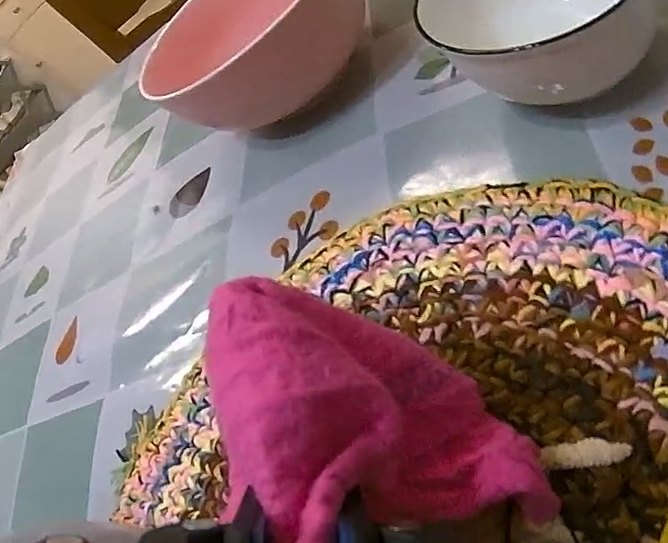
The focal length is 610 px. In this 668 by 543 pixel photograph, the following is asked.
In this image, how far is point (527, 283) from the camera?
0.218 m

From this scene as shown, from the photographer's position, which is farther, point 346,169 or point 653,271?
point 346,169

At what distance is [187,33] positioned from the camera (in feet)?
1.343

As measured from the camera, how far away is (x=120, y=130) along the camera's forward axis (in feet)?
1.888

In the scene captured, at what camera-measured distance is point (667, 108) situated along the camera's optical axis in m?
0.223

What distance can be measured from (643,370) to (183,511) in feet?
0.647

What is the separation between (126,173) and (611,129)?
1.311 feet

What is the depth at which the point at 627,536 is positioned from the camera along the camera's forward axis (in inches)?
5.83

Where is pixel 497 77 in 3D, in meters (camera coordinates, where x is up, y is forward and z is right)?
(0.078, 0.233, 0.065)

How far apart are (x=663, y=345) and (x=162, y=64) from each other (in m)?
0.348

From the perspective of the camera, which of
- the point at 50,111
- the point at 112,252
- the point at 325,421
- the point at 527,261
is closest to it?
the point at 325,421

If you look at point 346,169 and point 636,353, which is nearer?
point 636,353

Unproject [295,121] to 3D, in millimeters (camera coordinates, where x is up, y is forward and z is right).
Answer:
(93, 378, -23)

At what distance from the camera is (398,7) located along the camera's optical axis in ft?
1.259

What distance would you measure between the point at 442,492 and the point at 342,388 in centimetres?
3.4

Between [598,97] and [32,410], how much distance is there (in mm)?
410

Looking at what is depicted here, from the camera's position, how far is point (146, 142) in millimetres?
514

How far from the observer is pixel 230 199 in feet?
1.232

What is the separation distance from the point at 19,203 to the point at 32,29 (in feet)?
8.071

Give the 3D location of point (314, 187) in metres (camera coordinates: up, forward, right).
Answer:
(0.045, 0.331, -0.010)

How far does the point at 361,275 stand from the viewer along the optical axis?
0.885ft

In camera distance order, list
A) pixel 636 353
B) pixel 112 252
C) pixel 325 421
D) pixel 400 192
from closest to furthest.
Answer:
pixel 325 421 → pixel 636 353 → pixel 400 192 → pixel 112 252

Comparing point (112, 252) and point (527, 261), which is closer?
point (527, 261)
